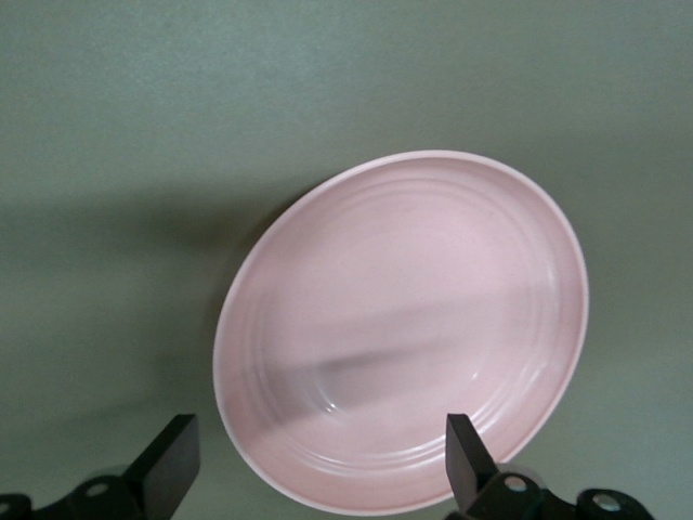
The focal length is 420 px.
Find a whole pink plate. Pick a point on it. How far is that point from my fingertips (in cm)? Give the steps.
Where the fingertips would meet: at (323, 423), depth ≈ 16.4 cm
Whole pink plate: at (415, 295), depth ≈ 22.0 cm
Ahead = object depth − fingertip depth = 22.0 − 16.4 = 5.6 cm
Right of the fingertips ≈ 4.5 cm
Down from the fingertips ≈ -4.6 cm
Total distance = √(ahead² + right² + down²) = √(5.6² + 4.5² + (-4.6)²) = 8.5 cm
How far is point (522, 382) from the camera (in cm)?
24.5
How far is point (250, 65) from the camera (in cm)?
17.3
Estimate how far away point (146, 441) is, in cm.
20.9
